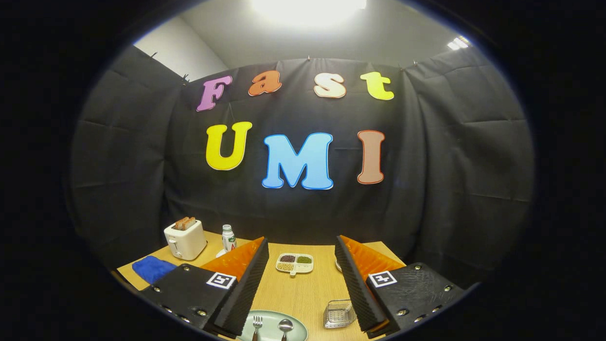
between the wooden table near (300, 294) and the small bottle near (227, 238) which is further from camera small bottle
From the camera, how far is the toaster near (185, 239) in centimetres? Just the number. 44.4
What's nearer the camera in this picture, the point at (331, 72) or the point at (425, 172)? point at (425, 172)
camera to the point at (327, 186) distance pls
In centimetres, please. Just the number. 75.3
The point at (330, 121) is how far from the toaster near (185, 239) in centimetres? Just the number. 91.0
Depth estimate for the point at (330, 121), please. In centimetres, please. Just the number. 77.8
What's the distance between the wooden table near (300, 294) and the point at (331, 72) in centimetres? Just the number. 124.7
